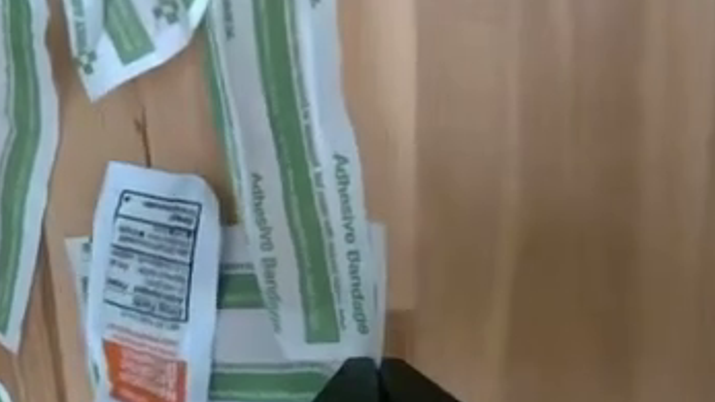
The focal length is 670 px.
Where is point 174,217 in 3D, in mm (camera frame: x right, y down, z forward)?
(-37, 3, 134)

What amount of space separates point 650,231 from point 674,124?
0.053 feet

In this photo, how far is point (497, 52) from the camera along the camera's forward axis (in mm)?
110

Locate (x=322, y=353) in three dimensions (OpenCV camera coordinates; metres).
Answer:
(-0.007, 0.029, 0.127)

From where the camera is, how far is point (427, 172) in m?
0.116

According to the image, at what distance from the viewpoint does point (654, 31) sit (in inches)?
4.01

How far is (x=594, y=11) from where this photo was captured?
0.343 ft

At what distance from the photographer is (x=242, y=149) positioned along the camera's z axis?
128mm

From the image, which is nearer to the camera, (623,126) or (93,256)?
(623,126)

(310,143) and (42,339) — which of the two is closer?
(310,143)

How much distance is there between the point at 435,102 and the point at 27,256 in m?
0.102

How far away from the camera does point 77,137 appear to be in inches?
5.63

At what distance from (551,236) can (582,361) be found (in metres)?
0.022

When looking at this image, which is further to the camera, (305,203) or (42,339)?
(42,339)

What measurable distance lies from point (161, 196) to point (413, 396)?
0.236ft

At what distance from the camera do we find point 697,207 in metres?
0.102

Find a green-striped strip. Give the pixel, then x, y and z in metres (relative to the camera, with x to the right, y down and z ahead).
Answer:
(303, 145), at (-0.010, -0.010, 0.123)

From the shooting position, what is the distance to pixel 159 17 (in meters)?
0.128
